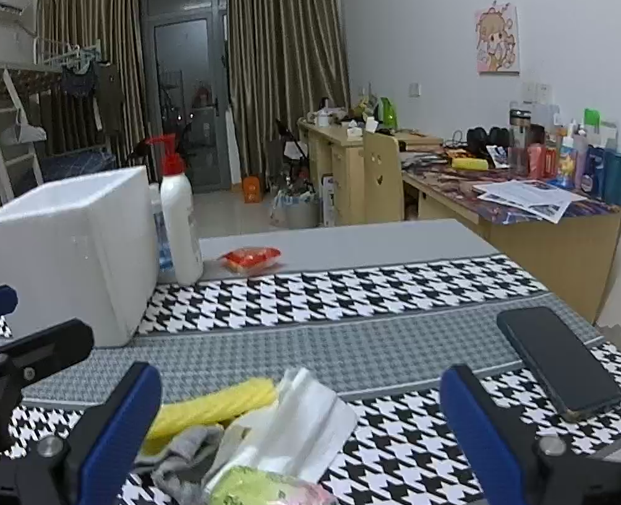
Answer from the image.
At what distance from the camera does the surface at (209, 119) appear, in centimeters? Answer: I'd estimate 377.5 cm.
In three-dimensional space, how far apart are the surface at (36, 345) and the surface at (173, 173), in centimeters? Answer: Approximately 36.3 cm.
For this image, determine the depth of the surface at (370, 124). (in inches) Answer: Approximately 76.5 in.
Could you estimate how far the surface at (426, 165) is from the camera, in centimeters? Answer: The depth is 117.0 cm.
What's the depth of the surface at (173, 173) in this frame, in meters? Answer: 0.448 m from the camera.
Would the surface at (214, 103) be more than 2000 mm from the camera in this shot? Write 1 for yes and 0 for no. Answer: 1
